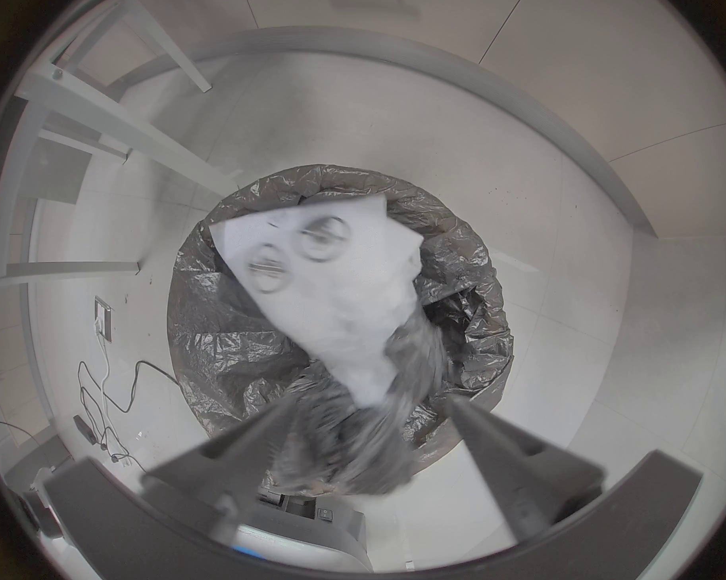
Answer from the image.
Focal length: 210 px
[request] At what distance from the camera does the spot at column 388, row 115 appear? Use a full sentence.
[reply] Relative to the camera, the spot at column 388, row 115 sits at a depth of 13 inches.
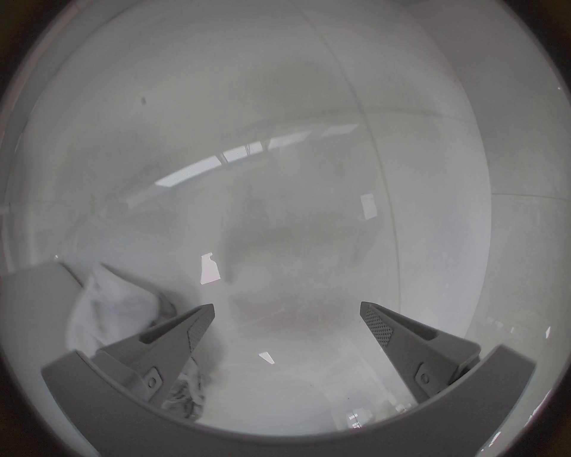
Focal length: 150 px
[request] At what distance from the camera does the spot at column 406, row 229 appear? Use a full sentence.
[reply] Relative to the camera, the spot at column 406, row 229 sits at a depth of 6 inches.
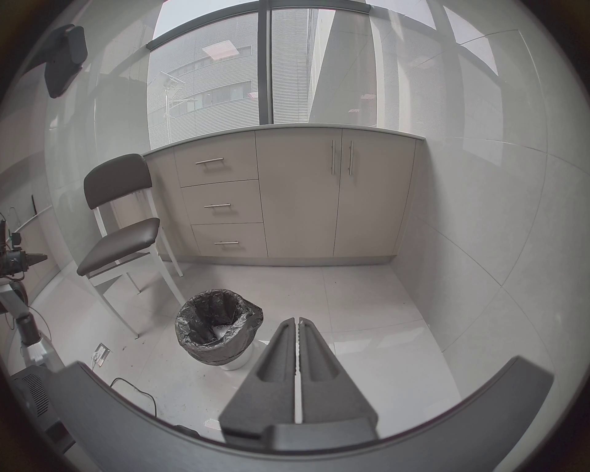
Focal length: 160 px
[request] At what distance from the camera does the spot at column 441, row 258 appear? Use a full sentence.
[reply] Relative to the camera, the spot at column 441, row 258 sits at a depth of 21 inches.
